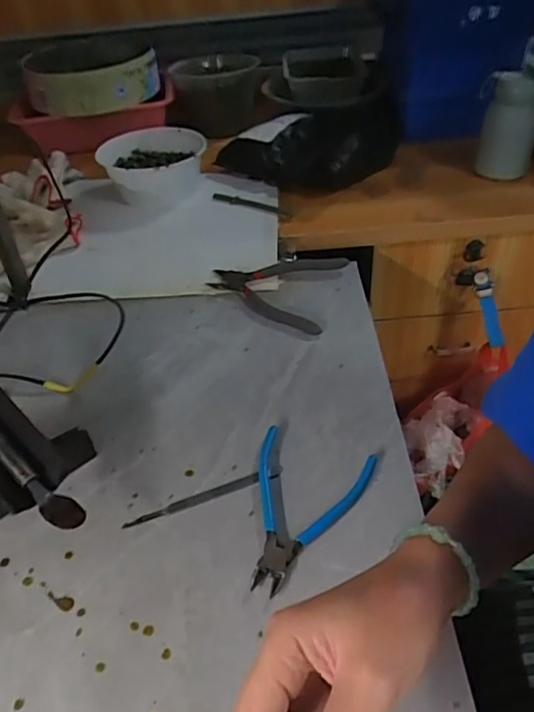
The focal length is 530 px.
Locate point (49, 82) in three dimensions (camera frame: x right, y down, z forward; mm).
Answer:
(-412, -516, 1007)

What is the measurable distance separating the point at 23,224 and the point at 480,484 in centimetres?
74.0

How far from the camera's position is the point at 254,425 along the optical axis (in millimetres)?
528

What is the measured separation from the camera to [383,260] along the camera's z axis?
81.8 centimetres

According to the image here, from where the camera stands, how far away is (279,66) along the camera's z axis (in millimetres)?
1284

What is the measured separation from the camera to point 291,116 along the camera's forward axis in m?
0.983

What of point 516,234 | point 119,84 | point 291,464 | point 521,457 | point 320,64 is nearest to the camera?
point 521,457

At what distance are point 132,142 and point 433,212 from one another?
0.527 metres

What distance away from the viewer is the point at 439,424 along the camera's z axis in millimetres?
869

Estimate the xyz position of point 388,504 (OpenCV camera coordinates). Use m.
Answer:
(0.102, 0.125, 0.449)

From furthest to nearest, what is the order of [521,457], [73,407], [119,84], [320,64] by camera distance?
1. [320,64]
2. [119,84]
3. [73,407]
4. [521,457]

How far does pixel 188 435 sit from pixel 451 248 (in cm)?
51.3

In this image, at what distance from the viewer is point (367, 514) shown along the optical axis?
444mm

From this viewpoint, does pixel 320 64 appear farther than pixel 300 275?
Yes

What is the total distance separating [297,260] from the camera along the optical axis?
0.711 m

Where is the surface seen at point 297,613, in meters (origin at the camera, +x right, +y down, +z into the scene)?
(0.015, 0.125, 0.258)

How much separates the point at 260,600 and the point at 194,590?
0.173 ft

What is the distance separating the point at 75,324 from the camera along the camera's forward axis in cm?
67.1

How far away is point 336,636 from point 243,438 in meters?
0.281

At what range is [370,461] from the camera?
46.8 centimetres

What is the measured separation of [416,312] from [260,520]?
55.9 centimetres

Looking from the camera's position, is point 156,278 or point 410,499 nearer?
point 410,499

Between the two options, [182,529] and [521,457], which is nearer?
[521,457]
